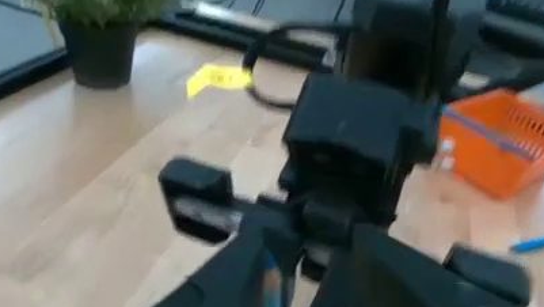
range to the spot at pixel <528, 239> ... 41 cm
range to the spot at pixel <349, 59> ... 25 cm
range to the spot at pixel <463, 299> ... 7 cm
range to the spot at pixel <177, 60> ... 61 cm
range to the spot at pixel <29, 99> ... 47 cm
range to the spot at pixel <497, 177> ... 45 cm
